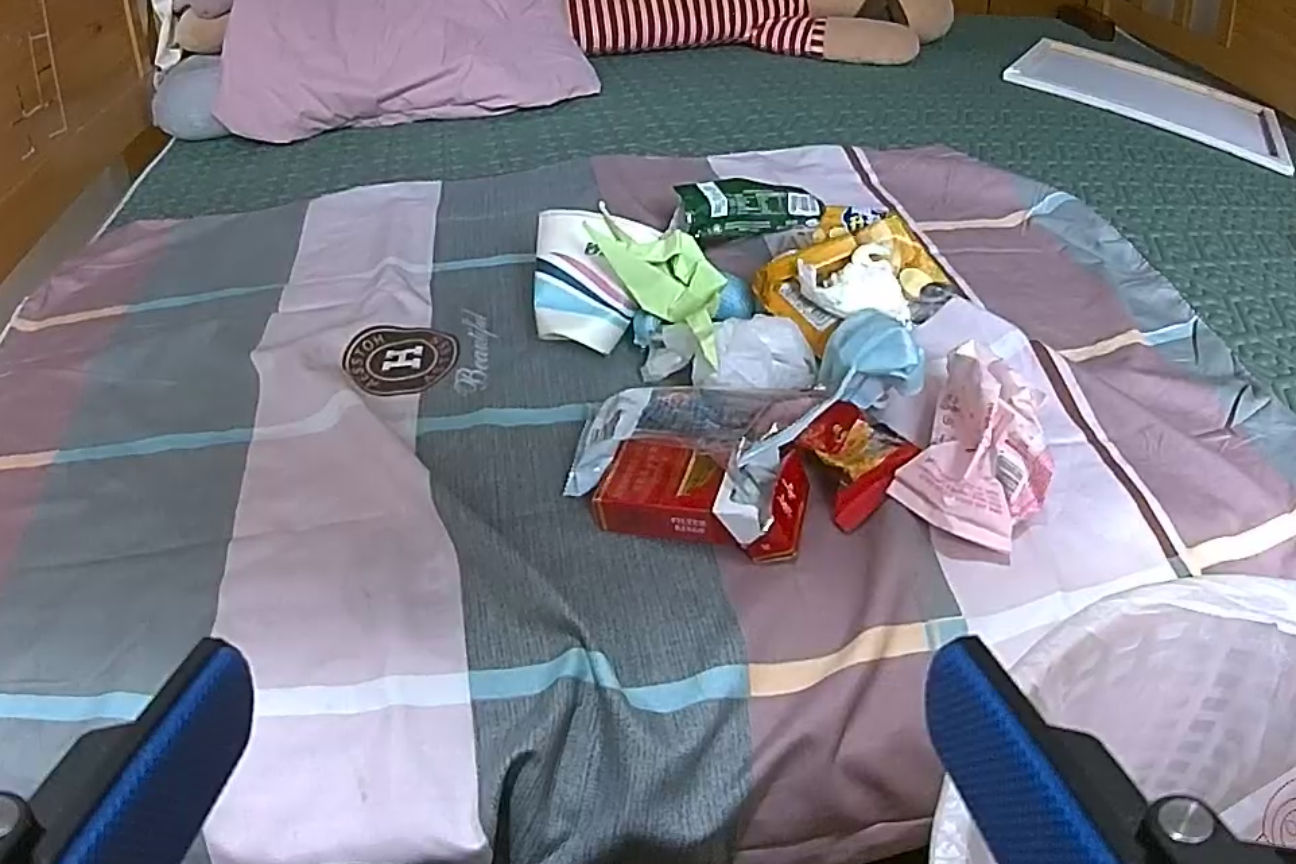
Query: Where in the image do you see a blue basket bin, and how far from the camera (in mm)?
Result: This photo doesn't show any blue basket bin.
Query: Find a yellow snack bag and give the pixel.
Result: (782, 285)
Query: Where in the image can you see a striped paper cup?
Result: (574, 283)
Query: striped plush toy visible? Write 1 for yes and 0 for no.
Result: 1
